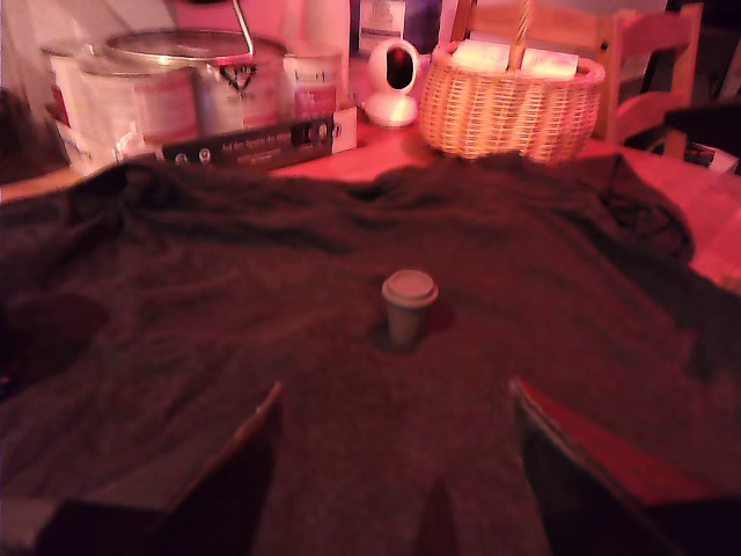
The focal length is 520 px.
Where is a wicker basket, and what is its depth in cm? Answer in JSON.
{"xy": [477, 115], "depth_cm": 62.2}
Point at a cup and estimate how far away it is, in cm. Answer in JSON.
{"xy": [410, 290], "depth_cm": 33.1}
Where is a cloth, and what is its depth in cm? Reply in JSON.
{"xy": [168, 290], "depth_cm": 37.7}
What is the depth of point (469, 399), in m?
0.303
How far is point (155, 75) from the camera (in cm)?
48.1
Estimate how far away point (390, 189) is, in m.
0.502
